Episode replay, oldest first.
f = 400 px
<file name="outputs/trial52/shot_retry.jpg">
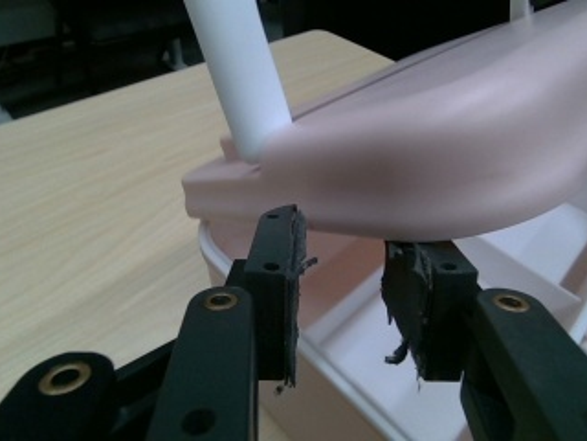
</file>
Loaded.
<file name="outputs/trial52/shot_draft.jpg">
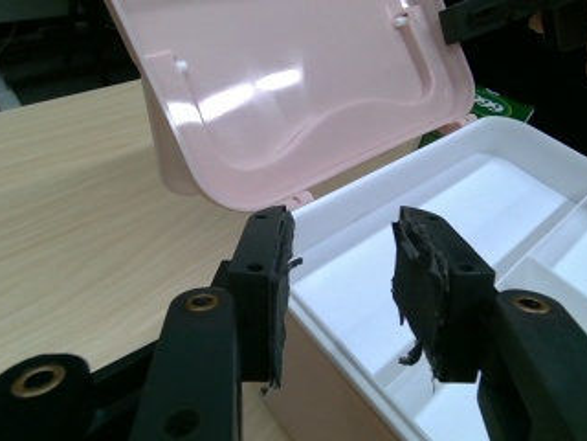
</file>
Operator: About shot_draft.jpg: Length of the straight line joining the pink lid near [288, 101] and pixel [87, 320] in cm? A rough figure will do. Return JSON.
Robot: {"value_cm": 19}
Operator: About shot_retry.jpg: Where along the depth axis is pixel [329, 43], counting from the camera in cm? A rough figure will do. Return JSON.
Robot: {"value_cm": 67}
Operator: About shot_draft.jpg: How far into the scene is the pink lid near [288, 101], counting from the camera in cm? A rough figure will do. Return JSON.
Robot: {"value_cm": 23}
